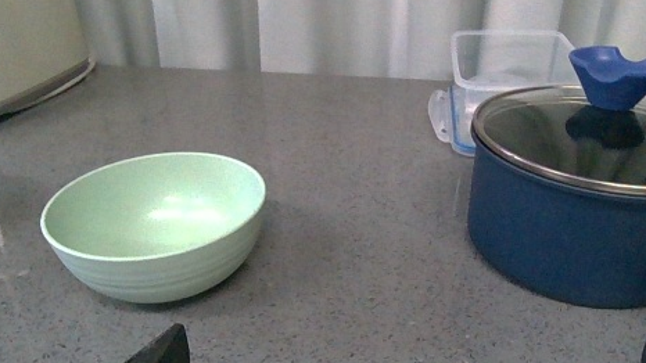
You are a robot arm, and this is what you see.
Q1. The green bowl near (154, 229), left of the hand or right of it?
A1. left

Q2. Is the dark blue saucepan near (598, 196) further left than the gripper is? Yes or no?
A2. No.

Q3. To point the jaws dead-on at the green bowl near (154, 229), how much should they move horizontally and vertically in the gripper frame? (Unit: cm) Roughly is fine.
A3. left: 16, down: 14

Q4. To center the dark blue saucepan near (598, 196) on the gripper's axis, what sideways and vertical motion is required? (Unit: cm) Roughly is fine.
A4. right: 12, down: 7

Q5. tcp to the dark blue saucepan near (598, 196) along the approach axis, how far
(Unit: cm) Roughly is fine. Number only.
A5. 19

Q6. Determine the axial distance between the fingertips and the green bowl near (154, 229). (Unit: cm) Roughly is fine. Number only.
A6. 27

